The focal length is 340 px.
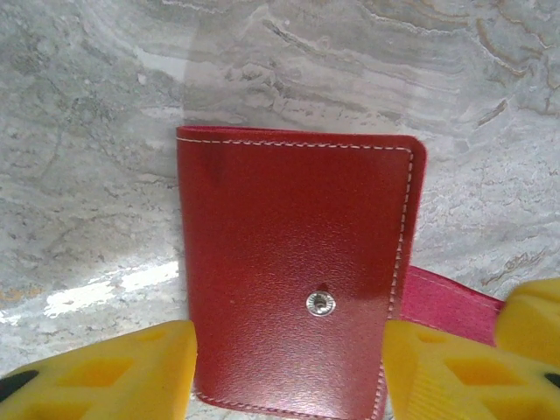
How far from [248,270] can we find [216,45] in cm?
7.4

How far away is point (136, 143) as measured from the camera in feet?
0.35

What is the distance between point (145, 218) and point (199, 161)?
31 millimetres

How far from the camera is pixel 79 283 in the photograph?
0.368 ft

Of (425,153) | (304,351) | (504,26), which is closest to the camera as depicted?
(425,153)

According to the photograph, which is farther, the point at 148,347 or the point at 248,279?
the point at 248,279

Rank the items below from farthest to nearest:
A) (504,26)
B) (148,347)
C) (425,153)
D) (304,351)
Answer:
1. (504,26)
2. (304,351)
3. (425,153)
4. (148,347)

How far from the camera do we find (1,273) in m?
0.10

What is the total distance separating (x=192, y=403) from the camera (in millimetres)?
148

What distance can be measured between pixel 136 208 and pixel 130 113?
3.1cm

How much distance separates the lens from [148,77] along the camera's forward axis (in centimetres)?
10.4

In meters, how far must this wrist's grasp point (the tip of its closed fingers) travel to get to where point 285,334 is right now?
0.02

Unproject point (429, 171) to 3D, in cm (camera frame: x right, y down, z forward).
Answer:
(7.4, -2.0, 17.5)

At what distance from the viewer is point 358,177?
0.10 metres

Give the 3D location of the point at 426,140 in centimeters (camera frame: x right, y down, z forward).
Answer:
(7.0, -3.4, 16.8)

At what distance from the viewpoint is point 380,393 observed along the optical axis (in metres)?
0.12

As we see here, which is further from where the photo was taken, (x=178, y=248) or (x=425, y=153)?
(x=178, y=248)

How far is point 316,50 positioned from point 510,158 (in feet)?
0.49

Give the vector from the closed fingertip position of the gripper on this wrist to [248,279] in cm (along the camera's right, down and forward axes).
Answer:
(-1.3, -1.3, 1.9)

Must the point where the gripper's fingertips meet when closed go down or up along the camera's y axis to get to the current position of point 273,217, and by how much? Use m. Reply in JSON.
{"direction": "up", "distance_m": 0.033}

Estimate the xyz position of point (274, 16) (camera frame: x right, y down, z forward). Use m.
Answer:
(-0.003, -0.066, 0.116)

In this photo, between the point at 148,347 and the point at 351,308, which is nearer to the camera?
the point at 148,347

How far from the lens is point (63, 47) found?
0.303 ft

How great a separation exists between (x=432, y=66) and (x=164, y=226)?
0.446 ft

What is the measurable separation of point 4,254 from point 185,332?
0.06 meters

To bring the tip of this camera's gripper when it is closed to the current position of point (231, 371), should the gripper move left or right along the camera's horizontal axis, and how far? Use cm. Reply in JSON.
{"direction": "left", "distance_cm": 2.1}

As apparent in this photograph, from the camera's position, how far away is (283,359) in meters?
0.12
